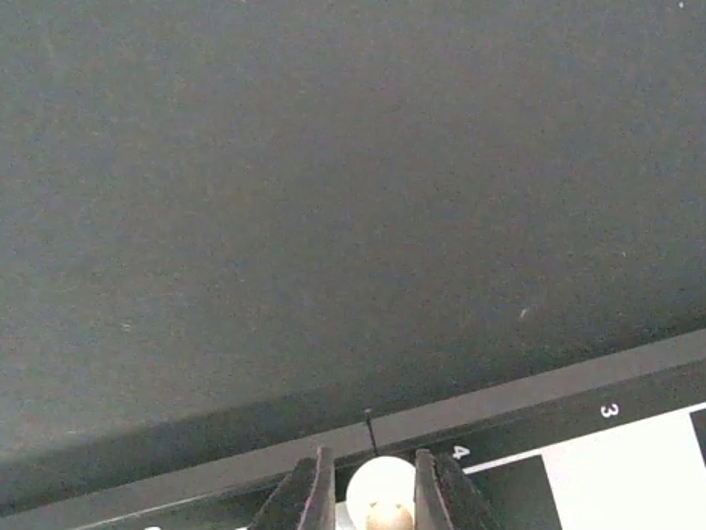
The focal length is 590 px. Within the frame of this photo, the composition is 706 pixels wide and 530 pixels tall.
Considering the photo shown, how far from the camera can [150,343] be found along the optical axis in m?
0.137

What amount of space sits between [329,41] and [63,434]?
0.371ft

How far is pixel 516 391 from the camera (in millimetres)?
119

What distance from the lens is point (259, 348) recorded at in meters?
0.136

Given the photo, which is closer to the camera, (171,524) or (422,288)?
(171,524)

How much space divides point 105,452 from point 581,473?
0.105 meters

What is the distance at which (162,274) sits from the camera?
13.9cm

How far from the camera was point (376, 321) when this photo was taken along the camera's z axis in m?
0.136

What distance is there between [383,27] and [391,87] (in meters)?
0.016

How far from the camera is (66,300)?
0.138 metres

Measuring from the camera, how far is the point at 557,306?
136 mm

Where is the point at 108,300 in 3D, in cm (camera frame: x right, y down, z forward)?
(-5.8, 0.8, 13.8)

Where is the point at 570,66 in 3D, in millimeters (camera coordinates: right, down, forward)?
(53, -48, 143)

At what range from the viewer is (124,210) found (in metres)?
0.141

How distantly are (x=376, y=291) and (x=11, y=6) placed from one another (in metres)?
0.116

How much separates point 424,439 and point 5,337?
0.329 feet

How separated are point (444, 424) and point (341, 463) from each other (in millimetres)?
22

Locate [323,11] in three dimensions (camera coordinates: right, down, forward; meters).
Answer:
(-0.007, -0.063, 0.146)

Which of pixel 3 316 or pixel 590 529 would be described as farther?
pixel 3 316

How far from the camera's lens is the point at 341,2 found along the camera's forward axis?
0.146 metres

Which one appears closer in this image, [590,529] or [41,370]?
[590,529]
